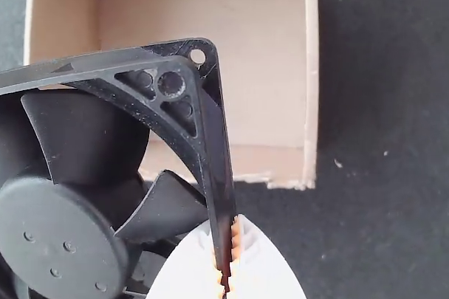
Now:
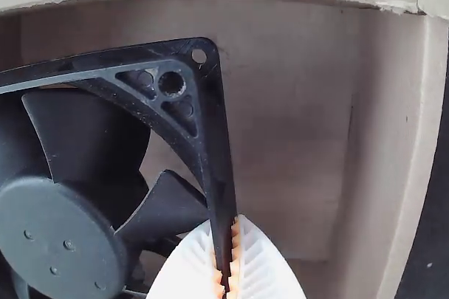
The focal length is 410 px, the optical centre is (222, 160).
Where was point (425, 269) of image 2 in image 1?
[383, 160]
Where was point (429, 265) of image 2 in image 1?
[385, 156]
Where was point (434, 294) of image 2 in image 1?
[397, 186]
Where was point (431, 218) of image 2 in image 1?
[377, 115]
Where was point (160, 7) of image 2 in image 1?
out of view
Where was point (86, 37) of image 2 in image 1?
[143, 8]
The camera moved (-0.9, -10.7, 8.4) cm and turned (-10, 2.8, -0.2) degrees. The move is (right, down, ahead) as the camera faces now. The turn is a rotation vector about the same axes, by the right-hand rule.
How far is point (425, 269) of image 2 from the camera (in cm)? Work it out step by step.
Same point in image 1: (383, 160)
Lens distortion: too large to triangulate
Depth ≈ 18.9 cm
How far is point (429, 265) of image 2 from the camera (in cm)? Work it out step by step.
Same point in image 1: (385, 156)
Lens distortion: too large to triangulate
Depth ≈ 18.7 cm
